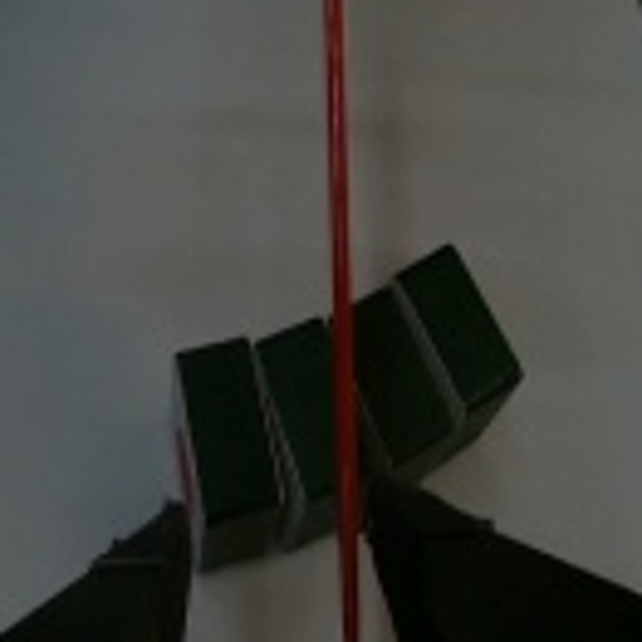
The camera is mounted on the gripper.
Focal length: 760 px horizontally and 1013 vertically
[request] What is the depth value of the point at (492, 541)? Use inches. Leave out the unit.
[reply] 4.4
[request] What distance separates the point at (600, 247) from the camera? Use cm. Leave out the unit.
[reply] 31.7
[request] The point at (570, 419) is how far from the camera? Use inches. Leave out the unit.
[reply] 11.2
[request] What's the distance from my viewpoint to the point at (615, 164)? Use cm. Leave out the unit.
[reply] 33.5
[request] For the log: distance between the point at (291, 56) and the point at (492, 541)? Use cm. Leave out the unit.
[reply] 25.3
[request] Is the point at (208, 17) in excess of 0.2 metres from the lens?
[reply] yes
